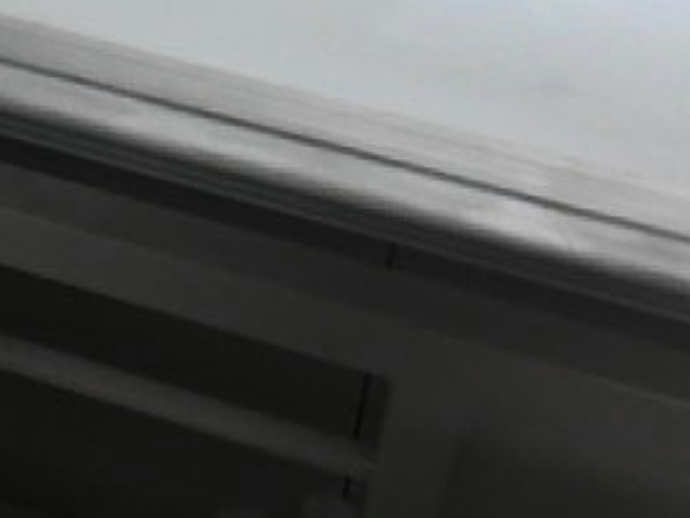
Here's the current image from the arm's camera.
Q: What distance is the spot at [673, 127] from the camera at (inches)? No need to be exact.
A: 9
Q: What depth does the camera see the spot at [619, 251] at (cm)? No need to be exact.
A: 23
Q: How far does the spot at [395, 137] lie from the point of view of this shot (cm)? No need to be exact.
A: 24
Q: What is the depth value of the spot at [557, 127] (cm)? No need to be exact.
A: 24
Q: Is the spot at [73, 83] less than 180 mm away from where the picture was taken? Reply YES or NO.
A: NO
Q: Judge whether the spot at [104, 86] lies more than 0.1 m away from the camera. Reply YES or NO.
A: YES
